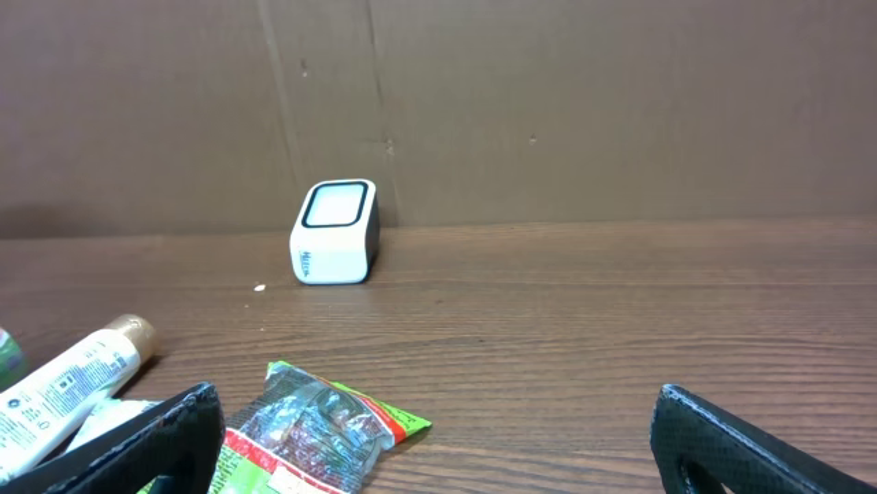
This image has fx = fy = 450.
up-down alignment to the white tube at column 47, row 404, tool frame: 172 mm down
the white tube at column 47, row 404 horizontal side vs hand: left
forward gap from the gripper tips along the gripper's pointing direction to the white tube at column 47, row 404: 175 mm
